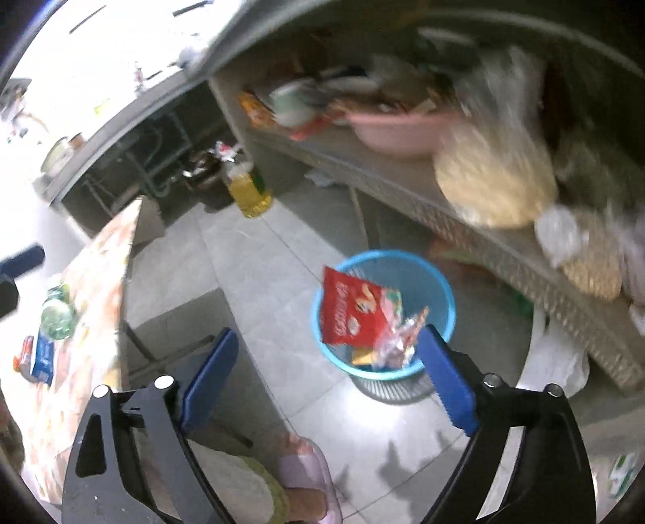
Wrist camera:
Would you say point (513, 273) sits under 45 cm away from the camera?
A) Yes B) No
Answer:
A
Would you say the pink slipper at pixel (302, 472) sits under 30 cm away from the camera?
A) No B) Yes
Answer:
A
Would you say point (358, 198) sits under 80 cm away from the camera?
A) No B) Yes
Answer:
B
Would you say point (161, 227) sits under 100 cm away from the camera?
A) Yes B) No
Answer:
A
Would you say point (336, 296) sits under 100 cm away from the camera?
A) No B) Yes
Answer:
B
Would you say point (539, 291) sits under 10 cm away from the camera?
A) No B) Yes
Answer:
A
